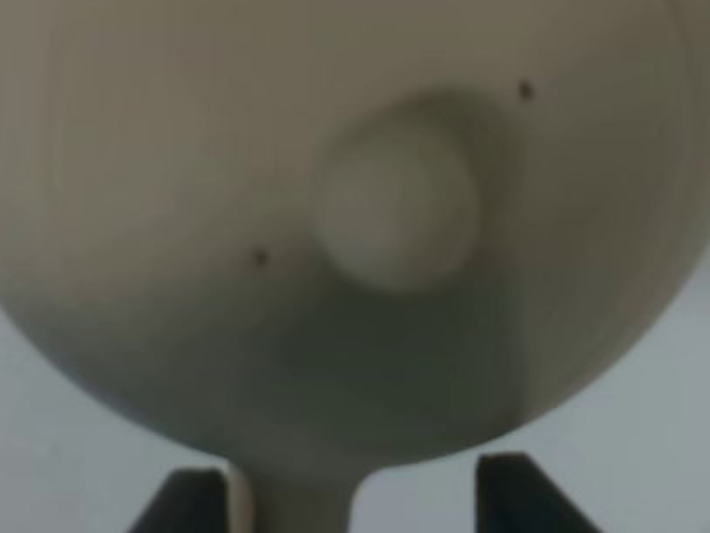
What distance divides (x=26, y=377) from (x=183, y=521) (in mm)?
87

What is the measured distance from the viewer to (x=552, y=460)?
203 millimetres

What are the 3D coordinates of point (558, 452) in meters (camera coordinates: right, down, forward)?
(0.038, 0.035, 0.202)

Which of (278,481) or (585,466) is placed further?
(585,466)

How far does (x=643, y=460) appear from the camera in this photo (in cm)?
20.4

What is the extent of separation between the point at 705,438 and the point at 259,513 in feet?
0.410

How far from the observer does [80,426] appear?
0.595ft

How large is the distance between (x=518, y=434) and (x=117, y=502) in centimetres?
7.6

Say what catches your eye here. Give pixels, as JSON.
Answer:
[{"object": "teapot", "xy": [344, 87]}]

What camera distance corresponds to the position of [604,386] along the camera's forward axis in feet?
0.643

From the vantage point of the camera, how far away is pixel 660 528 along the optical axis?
0.691 feet

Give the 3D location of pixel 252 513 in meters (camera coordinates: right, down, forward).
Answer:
(-0.010, 0.024, 0.102)

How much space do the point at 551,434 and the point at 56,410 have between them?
0.300ft

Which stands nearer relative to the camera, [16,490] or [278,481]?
[278,481]

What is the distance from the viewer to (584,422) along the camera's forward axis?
0.200m

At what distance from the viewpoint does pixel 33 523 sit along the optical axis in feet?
0.625

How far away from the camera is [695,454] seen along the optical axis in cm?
20.4
